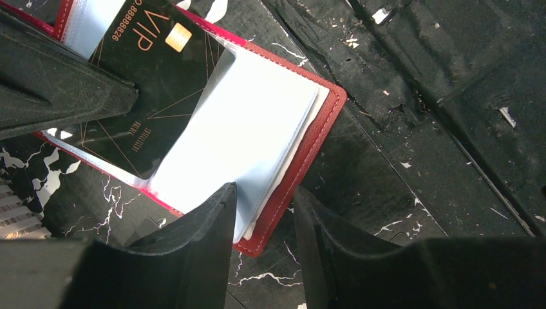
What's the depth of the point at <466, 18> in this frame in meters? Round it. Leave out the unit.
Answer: 0.13
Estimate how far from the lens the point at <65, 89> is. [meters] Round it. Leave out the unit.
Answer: 0.12
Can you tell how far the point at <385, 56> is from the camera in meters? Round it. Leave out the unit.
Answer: 0.14
